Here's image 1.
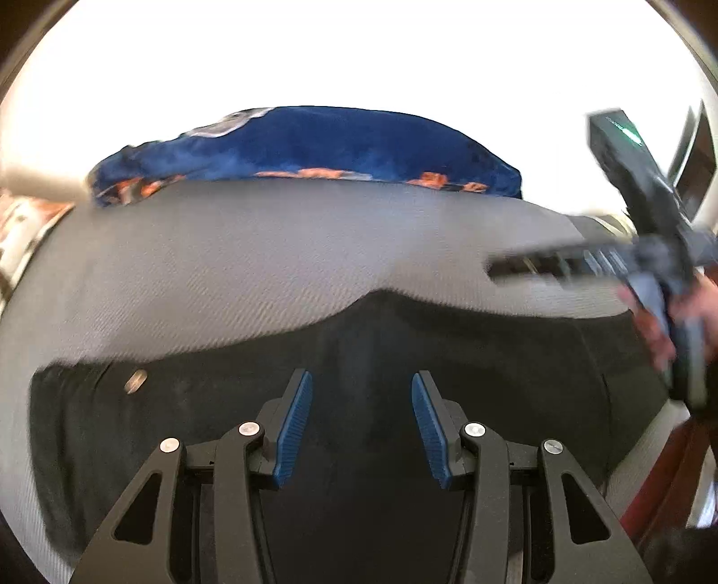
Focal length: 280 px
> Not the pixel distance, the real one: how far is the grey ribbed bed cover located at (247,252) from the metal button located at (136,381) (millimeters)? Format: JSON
{"estimate_mm": 188}
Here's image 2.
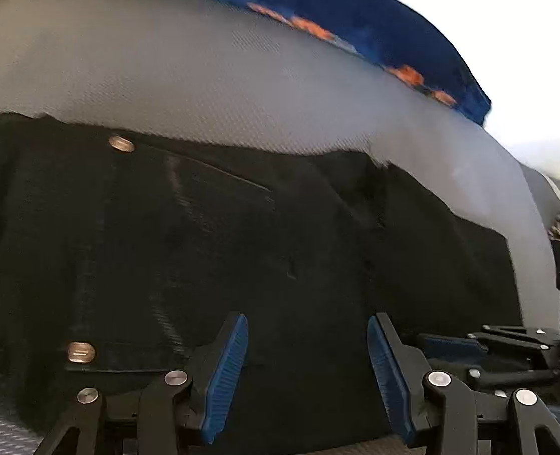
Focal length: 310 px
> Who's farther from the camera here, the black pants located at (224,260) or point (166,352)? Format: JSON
{"estimate": "black pants located at (224,260)"}
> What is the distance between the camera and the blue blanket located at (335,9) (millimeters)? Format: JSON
{"estimate_mm": 373}
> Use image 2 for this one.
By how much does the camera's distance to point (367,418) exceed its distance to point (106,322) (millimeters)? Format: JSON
{"estimate_mm": 43}
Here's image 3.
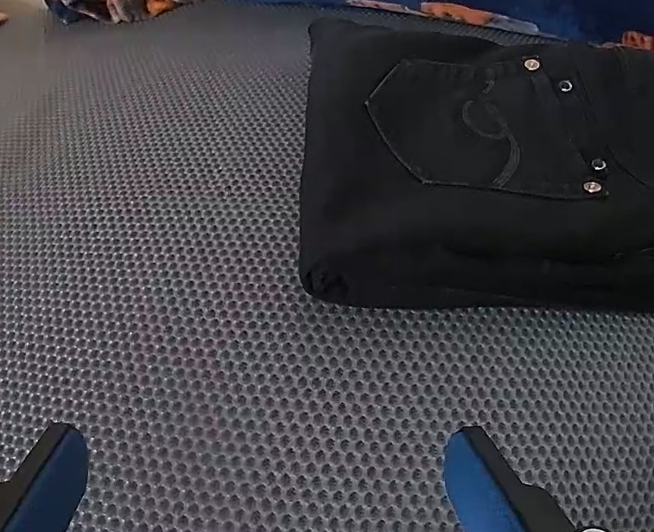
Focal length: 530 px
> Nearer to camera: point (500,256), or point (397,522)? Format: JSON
{"estimate": "point (397,522)"}
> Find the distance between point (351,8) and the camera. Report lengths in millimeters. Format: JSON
{"estimate_mm": 462}
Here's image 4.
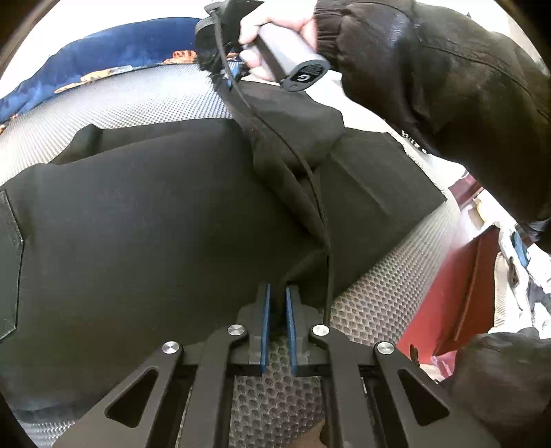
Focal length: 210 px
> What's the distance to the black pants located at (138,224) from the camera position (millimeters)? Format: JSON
{"estimate_mm": 121}
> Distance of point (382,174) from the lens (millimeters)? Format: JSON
{"estimate_mm": 258}
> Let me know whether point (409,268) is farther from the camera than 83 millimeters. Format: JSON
{"estimate": true}
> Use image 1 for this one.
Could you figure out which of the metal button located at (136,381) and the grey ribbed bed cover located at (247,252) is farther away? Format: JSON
{"estimate": "grey ribbed bed cover"}
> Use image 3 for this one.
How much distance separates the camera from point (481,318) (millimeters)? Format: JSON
{"estimate_mm": 252}
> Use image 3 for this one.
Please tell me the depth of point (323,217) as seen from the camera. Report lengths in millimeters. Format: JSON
{"estimate_mm": 250}
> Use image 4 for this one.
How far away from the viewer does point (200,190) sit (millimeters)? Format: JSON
{"estimate_mm": 146}
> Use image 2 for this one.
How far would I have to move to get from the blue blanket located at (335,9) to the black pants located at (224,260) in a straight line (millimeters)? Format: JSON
{"estimate_mm": 413}
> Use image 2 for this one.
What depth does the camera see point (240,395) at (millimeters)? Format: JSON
{"estimate_mm": 148}
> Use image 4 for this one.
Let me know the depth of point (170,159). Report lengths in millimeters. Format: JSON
{"estimate_mm": 152}
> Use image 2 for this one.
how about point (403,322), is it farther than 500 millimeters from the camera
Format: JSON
{"estimate": false}
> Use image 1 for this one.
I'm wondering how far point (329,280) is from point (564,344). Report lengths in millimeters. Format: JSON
{"estimate_mm": 275}
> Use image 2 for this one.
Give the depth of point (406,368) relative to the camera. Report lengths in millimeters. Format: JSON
{"estimate_mm": 77}
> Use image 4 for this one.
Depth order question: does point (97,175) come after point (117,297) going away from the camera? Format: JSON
{"estimate": true}
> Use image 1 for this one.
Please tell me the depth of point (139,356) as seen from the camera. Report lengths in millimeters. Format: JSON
{"estimate_mm": 180}
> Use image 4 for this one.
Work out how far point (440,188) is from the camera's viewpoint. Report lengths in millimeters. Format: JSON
{"estimate_mm": 359}
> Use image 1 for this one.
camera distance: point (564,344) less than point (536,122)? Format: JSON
{"estimate": true}
